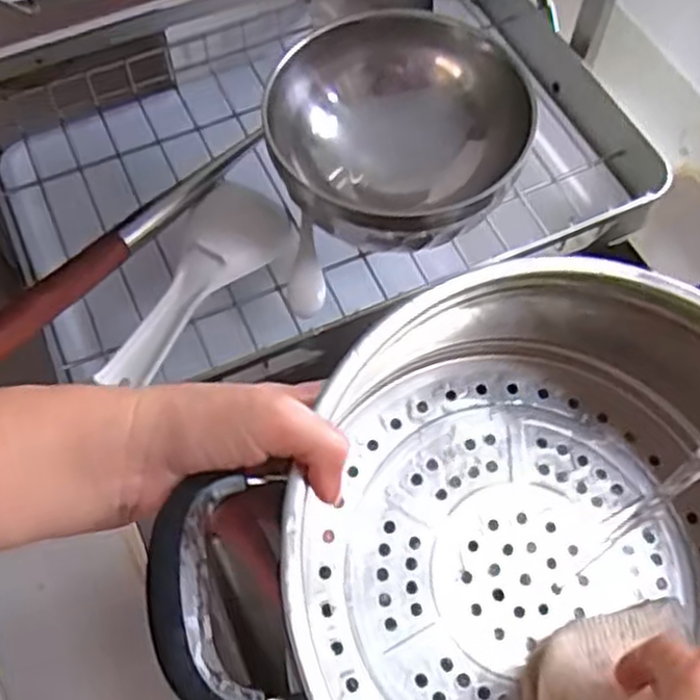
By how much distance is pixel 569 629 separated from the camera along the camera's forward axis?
0.412 m

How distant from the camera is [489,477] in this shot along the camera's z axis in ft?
1.446

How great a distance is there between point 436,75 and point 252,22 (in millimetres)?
164

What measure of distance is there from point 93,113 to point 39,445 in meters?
0.353

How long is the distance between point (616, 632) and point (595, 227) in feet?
0.783

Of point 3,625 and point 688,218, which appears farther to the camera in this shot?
point 688,218

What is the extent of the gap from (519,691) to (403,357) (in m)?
0.182

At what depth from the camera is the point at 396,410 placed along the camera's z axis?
446mm

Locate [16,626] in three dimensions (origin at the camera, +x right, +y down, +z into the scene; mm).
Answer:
(-185, 153, 429)

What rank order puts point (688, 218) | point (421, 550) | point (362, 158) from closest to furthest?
point (421, 550) → point (362, 158) → point (688, 218)

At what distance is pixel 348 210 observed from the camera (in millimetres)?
431

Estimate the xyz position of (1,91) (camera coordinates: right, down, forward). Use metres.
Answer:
(-0.233, -0.173, 0.536)

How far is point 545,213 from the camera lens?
0.552m

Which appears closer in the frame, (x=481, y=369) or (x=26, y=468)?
(x=26, y=468)

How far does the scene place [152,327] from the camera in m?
0.462

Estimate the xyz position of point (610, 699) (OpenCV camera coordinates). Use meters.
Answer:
(0.122, 0.164, 0.370)

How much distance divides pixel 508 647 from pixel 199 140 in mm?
386

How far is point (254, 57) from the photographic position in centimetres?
59.6

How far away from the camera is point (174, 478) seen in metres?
0.317

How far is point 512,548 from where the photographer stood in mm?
428

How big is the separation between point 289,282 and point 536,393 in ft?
0.528

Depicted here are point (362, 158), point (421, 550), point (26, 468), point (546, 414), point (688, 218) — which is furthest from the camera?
point (688, 218)

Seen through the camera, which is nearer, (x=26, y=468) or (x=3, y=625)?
(x=26, y=468)
